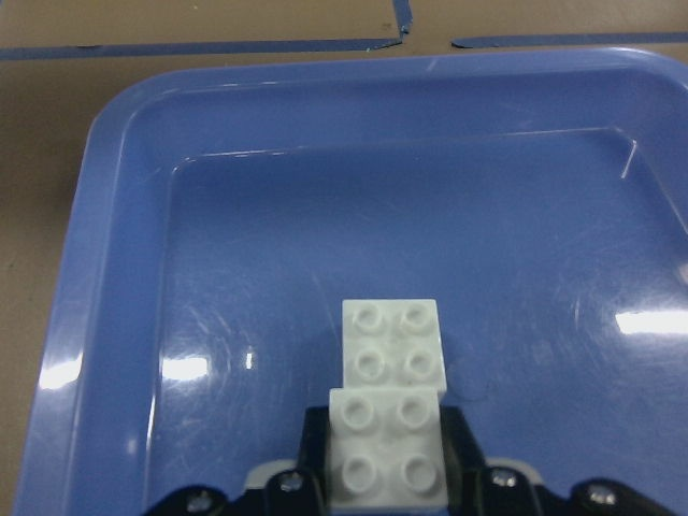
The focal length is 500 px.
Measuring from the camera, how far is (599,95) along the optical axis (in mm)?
231

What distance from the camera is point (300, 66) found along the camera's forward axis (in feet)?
0.71

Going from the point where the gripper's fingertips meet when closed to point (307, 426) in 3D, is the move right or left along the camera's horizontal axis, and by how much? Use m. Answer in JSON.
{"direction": "left", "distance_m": 0.023}

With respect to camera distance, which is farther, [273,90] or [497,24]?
[497,24]

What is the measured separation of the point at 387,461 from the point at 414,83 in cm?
15.5

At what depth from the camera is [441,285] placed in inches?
7.68

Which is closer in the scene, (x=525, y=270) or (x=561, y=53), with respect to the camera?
(x=525, y=270)

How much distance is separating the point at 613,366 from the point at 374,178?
12.0 centimetres

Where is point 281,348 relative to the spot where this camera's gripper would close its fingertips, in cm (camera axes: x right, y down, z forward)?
(-3.5, -2.5, 2.0)

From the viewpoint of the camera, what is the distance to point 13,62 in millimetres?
262

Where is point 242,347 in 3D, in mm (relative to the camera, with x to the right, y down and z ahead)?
(-37, 32, 180)

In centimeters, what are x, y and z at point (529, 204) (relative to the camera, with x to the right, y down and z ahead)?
(8.0, -2.3, 21.7)

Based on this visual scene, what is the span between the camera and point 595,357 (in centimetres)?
18.1

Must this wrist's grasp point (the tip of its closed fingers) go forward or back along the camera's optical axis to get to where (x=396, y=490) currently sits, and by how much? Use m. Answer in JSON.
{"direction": "back", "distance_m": 0.029}

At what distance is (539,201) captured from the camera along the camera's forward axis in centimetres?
21.8

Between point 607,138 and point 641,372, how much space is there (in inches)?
4.63

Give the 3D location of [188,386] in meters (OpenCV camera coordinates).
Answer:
(-0.054, 0.044, 0.172)

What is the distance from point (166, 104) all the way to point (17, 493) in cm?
14.9

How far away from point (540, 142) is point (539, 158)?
0.01 meters

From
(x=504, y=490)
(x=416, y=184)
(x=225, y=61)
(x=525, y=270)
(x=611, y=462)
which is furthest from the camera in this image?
(x=225, y=61)

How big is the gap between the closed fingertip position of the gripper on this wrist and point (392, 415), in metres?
0.02

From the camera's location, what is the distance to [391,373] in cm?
15.4

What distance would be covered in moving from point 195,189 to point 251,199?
2.5cm

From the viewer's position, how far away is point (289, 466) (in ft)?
0.52

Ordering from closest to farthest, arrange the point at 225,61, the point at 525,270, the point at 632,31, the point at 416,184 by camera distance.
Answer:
the point at 525,270 → the point at 416,184 → the point at 225,61 → the point at 632,31

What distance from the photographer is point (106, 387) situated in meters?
0.15

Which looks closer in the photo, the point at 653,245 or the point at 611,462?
the point at 611,462
